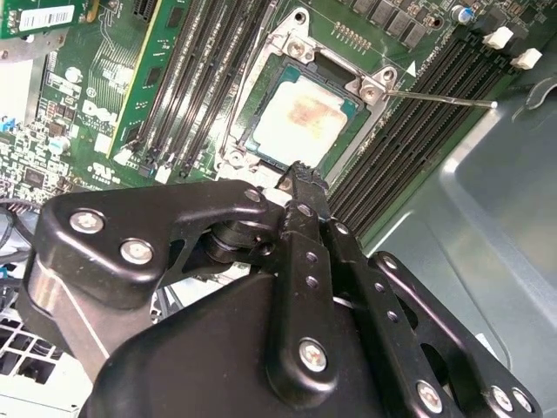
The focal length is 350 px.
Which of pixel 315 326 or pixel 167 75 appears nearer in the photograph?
pixel 315 326

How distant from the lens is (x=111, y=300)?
0.065m

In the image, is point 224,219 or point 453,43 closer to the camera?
point 224,219

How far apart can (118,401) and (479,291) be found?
6.30 inches

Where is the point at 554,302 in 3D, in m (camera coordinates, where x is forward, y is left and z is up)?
(0.129, -0.105, -0.036)

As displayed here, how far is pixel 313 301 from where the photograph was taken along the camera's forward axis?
0.076m

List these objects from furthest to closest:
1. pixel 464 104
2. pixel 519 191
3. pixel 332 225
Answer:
pixel 464 104 > pixel 519 191 > pixel 332 225

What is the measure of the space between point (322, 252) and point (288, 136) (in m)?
0.112

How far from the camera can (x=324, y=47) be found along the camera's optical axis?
17.7cm

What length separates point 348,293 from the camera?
0.096 meters

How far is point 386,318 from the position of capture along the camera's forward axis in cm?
8.3

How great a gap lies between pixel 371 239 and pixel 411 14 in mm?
141

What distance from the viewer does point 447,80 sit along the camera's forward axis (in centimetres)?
18.3

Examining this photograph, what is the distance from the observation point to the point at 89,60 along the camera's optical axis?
181 millimetres

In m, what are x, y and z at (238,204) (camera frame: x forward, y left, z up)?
(0.105, 0.012, 0.001)

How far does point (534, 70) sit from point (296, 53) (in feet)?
0.411

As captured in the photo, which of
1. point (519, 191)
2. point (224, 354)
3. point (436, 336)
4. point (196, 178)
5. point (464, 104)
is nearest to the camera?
point (224, 354)

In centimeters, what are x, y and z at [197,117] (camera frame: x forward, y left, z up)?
(19.6, 4.5, 5.1)

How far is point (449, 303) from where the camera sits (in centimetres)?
17.0

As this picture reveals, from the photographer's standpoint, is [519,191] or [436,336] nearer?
[436,336]

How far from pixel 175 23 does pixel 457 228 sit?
0.176 meters

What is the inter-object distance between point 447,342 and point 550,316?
6.2 cm

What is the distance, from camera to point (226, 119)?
19.8cm
